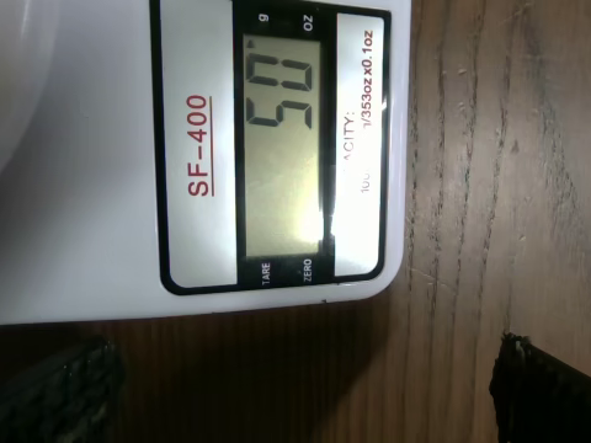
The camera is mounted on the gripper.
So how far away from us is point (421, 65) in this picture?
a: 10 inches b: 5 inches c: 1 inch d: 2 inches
b
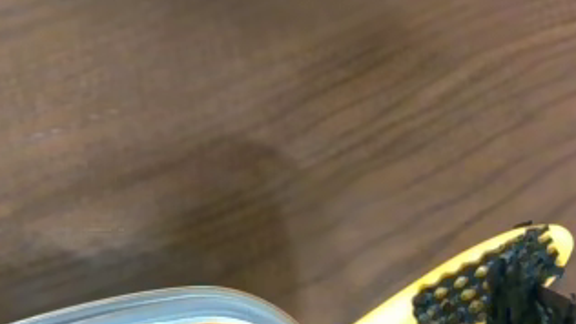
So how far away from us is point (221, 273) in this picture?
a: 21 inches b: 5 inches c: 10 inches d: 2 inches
c
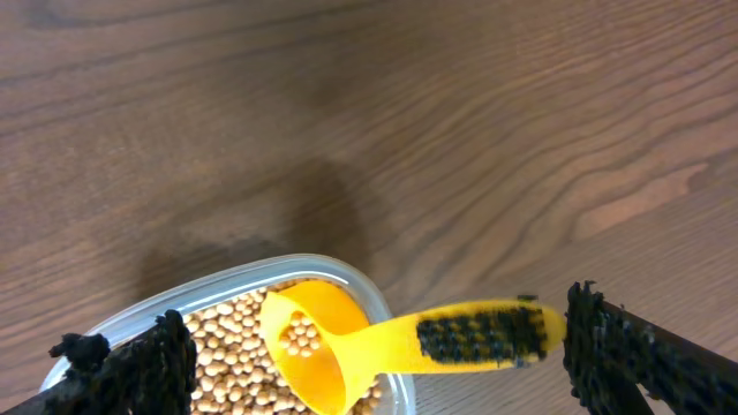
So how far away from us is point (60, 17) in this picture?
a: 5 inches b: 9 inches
b
